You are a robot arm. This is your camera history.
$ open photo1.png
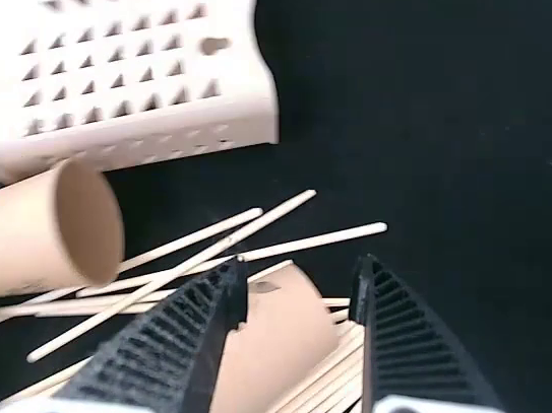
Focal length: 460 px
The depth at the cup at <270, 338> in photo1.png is 25.8 cm.
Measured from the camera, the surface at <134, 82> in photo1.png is 26.8 cm away.
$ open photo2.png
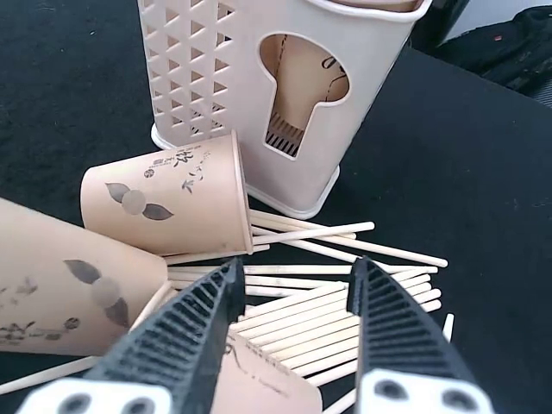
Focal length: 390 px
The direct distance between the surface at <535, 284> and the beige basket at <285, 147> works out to 19.7 cm.
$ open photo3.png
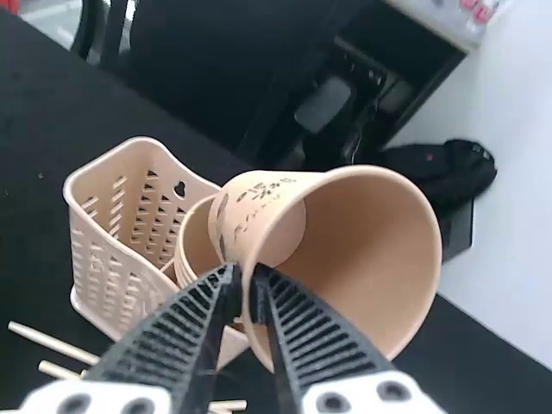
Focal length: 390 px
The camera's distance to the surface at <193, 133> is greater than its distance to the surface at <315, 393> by 39.6 cm.
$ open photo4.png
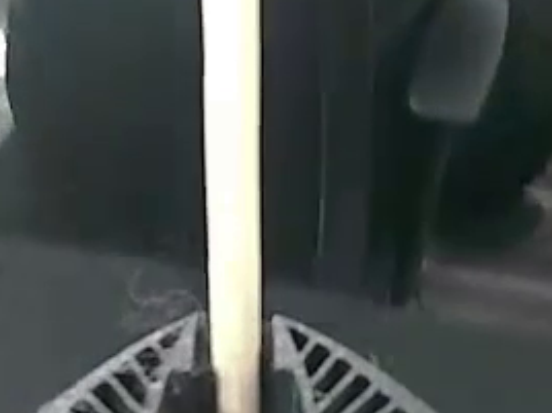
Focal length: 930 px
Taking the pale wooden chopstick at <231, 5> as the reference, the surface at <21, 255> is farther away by 36.7 cm.
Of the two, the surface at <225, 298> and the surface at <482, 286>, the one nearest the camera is the surface at <225, 298>.
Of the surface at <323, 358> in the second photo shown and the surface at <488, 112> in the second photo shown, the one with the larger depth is the surface at <488, 112> in the second photo shown.
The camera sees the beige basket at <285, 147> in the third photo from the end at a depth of 23.1 cm.
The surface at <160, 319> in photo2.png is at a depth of 9.9 cm.
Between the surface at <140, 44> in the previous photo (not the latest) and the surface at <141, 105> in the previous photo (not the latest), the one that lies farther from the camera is the surface at <140, 44> in the previous photo (not the latest).
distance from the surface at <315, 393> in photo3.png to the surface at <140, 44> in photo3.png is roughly 69.5 cm
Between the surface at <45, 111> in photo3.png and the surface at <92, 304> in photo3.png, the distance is 22.9 cm.
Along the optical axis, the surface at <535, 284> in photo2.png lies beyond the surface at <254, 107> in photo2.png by 5.5 cm.
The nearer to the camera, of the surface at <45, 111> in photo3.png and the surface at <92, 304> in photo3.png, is the surface at <92, 304> in photo3.png.
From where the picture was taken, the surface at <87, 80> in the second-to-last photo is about 46.4 cm away.
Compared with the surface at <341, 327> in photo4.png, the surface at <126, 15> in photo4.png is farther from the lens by 24.3 cm.
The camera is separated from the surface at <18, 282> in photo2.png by 14.7 cm.
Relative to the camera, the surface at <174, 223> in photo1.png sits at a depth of 29.8 cm.
